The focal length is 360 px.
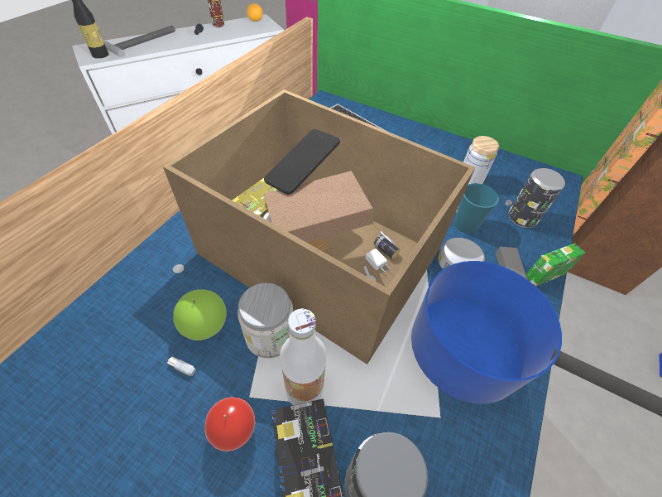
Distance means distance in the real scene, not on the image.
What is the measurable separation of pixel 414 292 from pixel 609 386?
1.040 feet

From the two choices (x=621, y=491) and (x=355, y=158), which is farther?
(x=621, y=491)

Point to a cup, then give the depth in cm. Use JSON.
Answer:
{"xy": [472, 212], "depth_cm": 74.6}

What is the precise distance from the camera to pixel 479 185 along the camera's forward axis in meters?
0.772

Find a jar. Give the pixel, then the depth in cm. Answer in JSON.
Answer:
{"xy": [481, 157], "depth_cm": 81.5}

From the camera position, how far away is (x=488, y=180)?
92.1cm

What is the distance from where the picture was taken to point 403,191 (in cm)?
71.0

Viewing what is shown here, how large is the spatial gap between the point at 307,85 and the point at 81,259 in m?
0.820

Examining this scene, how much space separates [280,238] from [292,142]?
1.221ft

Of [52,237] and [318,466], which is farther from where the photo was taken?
[52,237]

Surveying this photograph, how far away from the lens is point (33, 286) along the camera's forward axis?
62.3cm

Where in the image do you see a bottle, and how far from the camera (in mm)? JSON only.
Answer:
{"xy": [303, 359], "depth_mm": 437}

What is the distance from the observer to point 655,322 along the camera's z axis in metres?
1.744

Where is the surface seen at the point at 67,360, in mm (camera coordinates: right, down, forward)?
(-428, 182, 592)

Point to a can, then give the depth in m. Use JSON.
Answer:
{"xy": [459, 252], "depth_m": 0.725}

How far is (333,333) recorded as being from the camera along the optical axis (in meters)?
0.605

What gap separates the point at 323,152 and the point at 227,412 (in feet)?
1.443

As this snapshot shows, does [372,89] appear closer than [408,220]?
No

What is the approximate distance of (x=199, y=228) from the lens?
2.106ft

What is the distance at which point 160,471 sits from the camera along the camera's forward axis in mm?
502

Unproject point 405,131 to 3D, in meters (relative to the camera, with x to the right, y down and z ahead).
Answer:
(0.211, -0.334, 1.040)
